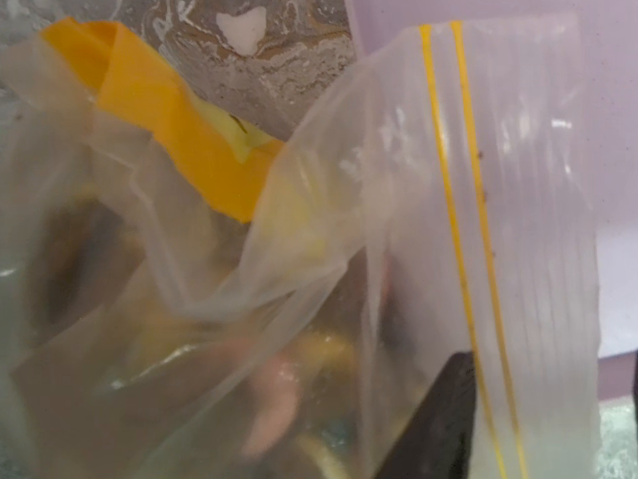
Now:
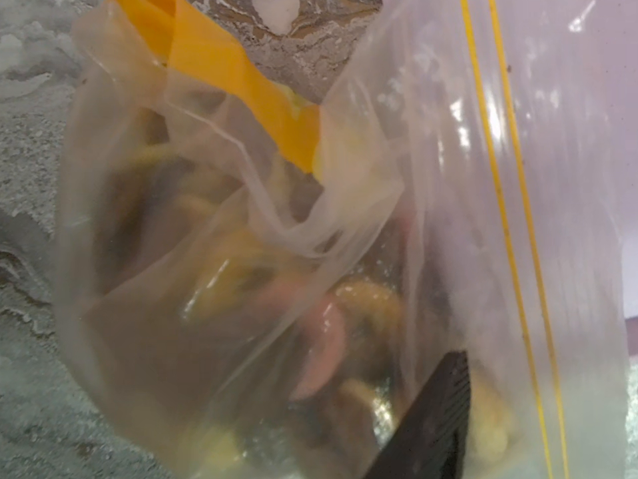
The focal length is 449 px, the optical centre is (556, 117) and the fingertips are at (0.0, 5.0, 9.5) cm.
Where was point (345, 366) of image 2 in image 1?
[300, 420]
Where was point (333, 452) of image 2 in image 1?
out of view
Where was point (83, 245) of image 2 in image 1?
[13, 296]
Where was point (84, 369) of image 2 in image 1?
[13, 426]
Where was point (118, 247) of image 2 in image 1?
[52, 296]
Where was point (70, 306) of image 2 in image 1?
out of view
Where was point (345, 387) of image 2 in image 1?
[299, 444]
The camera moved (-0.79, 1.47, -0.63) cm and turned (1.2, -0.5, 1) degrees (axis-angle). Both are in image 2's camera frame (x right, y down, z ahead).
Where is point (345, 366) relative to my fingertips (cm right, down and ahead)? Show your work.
In image 1: (300, 420)
Lens distortion: small
With the camera's turn undone = (300, 420) rotated by (-1.2, 0.5, -1) degrees = (307, 437)
Parallax in y = 437 - 366 = 71 px
Pixels from centre = 437 - 117 = 320 px
Depth = (focal length · move down - pixels from centre · move ahead) / parallax = (449 · 1.47 - 320 · (-0.63)) / 71 = (660.03 - (-201.6)) / 71 = 861.63 / 71 = 12.1 cm
Right of the camera ≈ -5.7 cm
Down from the camera ≈ 6.3 cm
Offset = (right, down, depth) - fingertips = (-5.7, 6.3, 12.1) - (0.0, 5.0, 9.5) = (-5.7, 1.3, 2.6) cm
Between the fingers? no
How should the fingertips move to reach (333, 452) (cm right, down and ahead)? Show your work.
In image 1: out of view, so can't triangulate
Depth ≈ 12.4 cm
Right of the camera ≈ -6.1 cm
Down from the camera ≈ 8.7 cm
Offset = (right, down, depth) - fingertips = (-6.1, 8.7, 12.4) - (0.0, 5.0, 9.5) = (-6.1, 3.7, 2.9) cm
Between the fingers? no
